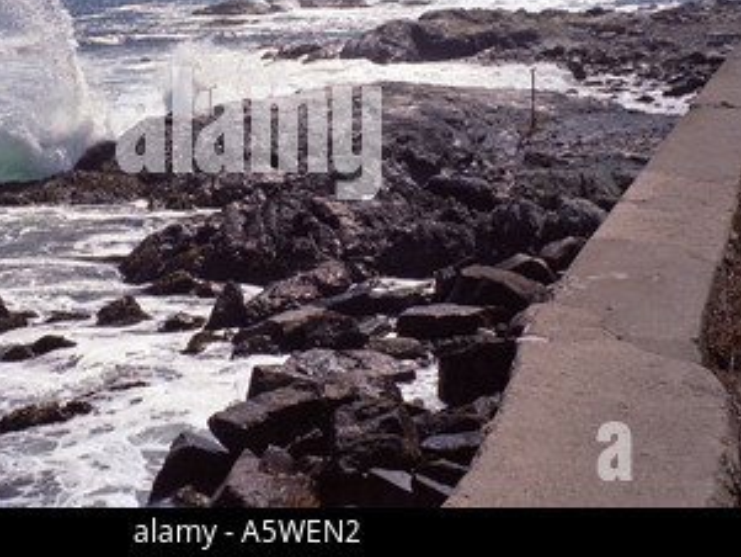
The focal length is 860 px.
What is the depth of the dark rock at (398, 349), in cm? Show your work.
Opposite edges: (366, 346), (428, 350)
Actual size ≈ 36.1 cm
Size in pixels = √((428 - 366)² + (350 - 346)²) = 62 px
Distance from the camera = focal length × actual size / size in pixels = 860 × 36.1 / 62 = 500.7 cm
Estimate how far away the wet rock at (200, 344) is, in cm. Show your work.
Opposite edges: (181, 352), (218, 331)
Actual size ≈ 29.0 cm
Size in pixels = √((218 - 181)² + (352 - 331)²) = 43 px
Distance from the camera = focal length × actual size / size in pixels = 860 × 29.0 / 43 = 580.0 cm
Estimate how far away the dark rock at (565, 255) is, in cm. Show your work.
Opposite edges: (580, 237), (554, 270)
Actual size ≈ 30.0 cm
Size in pixels = √((580 - 554)² + (270 - 237)²) = 42 px
Distance from the camera = focal length × actual size / size in pixels = 860 × 30.0 / 42 = 614.3 cm
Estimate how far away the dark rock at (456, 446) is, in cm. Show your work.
Opposite edges: (421, 444), (483, 438)
Actual size ≈ 24.3 cm
Size in pixels = √((483 - 421)² + (444 - 438)²) = 62 px
Distance from the camera = focal length × actual size / size in pixels = 860 × 24.3 / 62 = 337.1 cm
